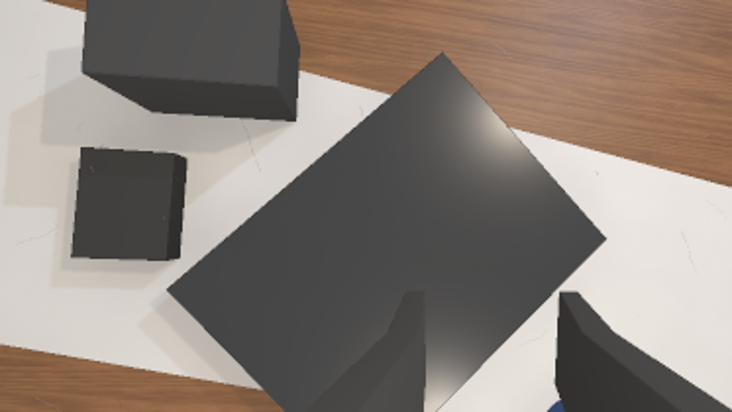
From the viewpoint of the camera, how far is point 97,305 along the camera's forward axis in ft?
1.13

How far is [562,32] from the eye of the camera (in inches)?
13.93

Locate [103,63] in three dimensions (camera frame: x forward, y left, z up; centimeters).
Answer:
(26.2, 11.6, 6.5)

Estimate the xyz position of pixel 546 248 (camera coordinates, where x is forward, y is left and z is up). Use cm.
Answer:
(31.5, -11.5, -2.6)

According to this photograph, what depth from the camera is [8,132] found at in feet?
1.14

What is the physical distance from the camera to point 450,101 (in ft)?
1.04

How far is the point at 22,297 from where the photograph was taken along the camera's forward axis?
1.127ft

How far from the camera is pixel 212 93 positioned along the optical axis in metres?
0.28

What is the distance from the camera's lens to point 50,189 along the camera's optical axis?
34.6cm

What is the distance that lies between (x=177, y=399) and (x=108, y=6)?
8.77 inches

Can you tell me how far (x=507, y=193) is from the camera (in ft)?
1.04
